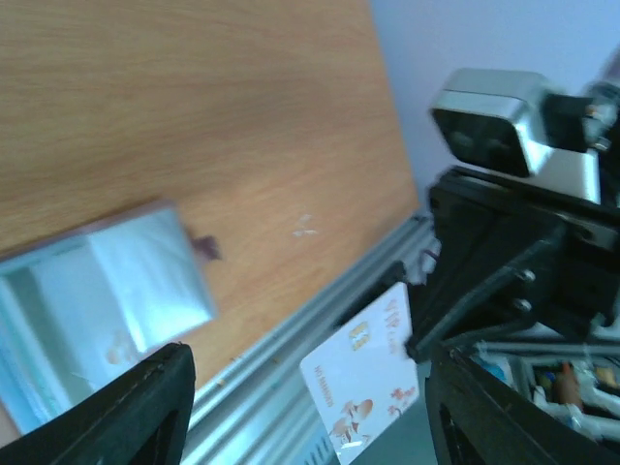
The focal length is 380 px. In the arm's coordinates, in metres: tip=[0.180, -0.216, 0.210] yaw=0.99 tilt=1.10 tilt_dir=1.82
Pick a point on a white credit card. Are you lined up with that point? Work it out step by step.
White credit card: at (360, 375)
Where the gripper would land if lowered vertically: (31, 341)
Offset right in the picture ≈ 0.067 m
Offset up in the picture ≈ -0.010 m
Picture right, in the arm's axes = (cos(yaw), sin(yaw)) = (cos(0.99), sin(0.99)) = (0.549, 0.836)
Picture up, in the arm's axes = (-sin(yaw), cos(yaw)) = (-0.836, 0.549)
Move = offset right · picture right + offset up · picture up = 0.067 · (0.549, 0.836) + (-0.010) · (-0.836, 0.549) = (0.045, 0.051) m
Target = tip + move = (0.180, -0.216) + (0.045, 0.051) = (0.225, -0.165) m
Distance to move = √(0.045² + 0.051²) = 0.068 m
Lined up (within 0.02 m)? 0.068 ≥ 0.02, so no
